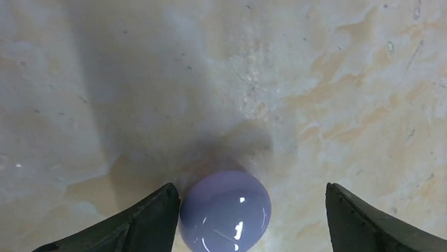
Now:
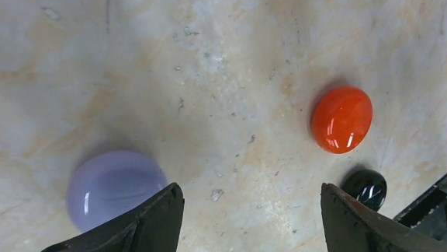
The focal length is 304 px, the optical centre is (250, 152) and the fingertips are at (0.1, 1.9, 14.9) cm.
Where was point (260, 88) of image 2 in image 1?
out of view
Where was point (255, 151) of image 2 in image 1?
[428, 186]
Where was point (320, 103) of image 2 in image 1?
out of view
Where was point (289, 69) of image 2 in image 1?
out of view
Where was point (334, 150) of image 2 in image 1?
out of view
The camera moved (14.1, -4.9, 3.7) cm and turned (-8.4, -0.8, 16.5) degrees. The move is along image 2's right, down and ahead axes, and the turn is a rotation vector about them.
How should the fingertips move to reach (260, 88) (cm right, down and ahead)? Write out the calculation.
Match in image 1: out of view, so can't triangulate
Estimated depth ≈ 18.7 cm
Right of the camera = (x - centre x) · depth / focal length = (260 - 250) · 18.7 / 304 = 0.6 cm
Down from the camera = (y - centre y) · depth / focal length = (88 - 152) · 18.7 / 304 = -3.9 cm
Offset = (right, down, depth) - fingertips = (0.6, -3.9, 18.7) - (0.1, 1.9, 14.9) = (0.5, -5.8, 3.8) cm
Would the fingertips close on that exact spot? no
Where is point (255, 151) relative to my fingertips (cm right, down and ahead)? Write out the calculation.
Match in image 1: (428, 186)
Lens distortion: small
Corrected for the turn = (428, 186) rotated by (8.4, 0.8, -16.5) degrees = (431, 89)
Parallax in x = 431 - 255 = 176 px
Pixels from centre = 431 - 250 = 181 px
Depth = (focal length · move right - pixels from centre · move ahead) / parallax = (304 · 14.1 - 181 · 3.7) / 176 = (4286.4 - 669.7) / 176 = 3616.7 / 176 = 20.5 cm
Right of the camera = (x - centre x) · depth / focal length = (255 - 250) · 20.5 / 304 = 0.3 cm
Down from the camera = (y - centre y) · depth / focal length = (151 - 152) · 20.5 / 304 = -0.1 cm
Offset = (right, down, depth) - fingertips = (0.3, -0.1, 20.5) - (0.1, 1.9, 14.9) = (0.2, -2.0, 5.6) cm
Would the fingertips close on that exact spot? no
